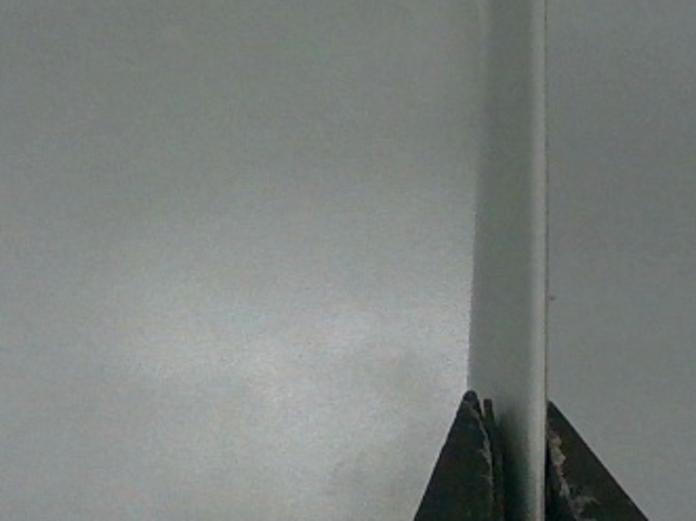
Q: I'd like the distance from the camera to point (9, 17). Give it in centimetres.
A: 14.8 cm.
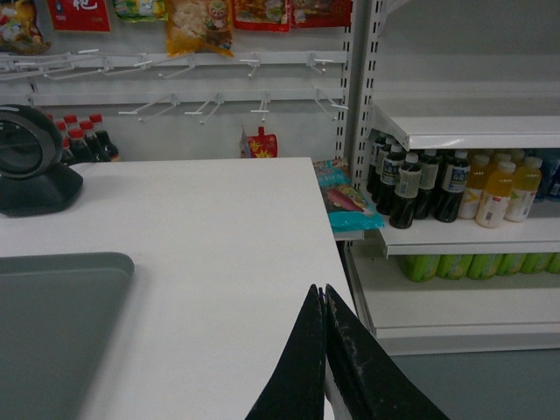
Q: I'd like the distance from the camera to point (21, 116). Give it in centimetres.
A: 42.5 cm.
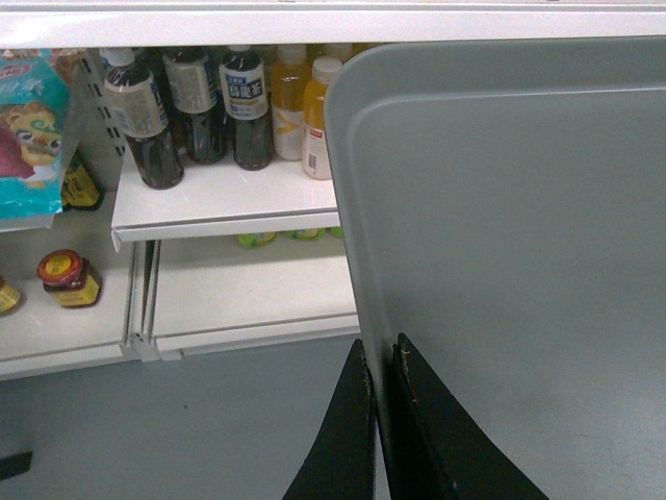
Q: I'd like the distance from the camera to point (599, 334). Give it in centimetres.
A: 11.0 cm.
